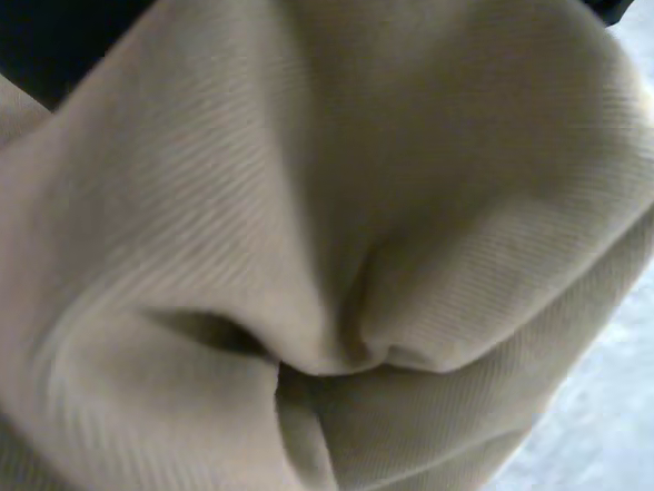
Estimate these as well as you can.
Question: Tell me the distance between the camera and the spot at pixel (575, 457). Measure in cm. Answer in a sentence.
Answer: The spot at pixel (575, 457) has a depth from the camera of 55 cm.

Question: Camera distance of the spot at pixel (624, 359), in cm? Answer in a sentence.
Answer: The z-distance from the camera to the spot at pixel (624, 359) is 61 cm.

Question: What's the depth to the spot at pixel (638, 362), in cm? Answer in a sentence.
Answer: The estimated depth of the spot at pixel (638, 362) from the camera is 61 cm.

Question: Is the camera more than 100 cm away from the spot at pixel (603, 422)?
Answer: no

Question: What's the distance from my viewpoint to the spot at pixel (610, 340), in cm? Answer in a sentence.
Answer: In this image, the depth of the spot at pixel (610, 340) is roughly 61 cm.

